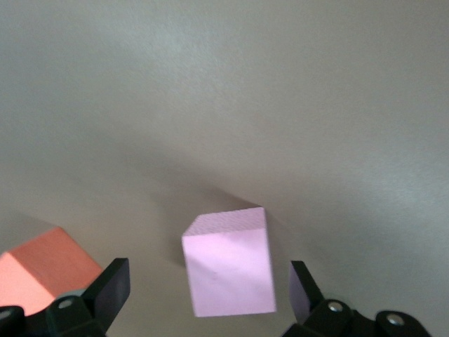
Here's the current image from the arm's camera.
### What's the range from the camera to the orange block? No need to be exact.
Estimated at 229 mm.

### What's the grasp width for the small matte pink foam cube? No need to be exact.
59 mm wide.

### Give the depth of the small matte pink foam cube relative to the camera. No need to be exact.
The depth is 191 mm.

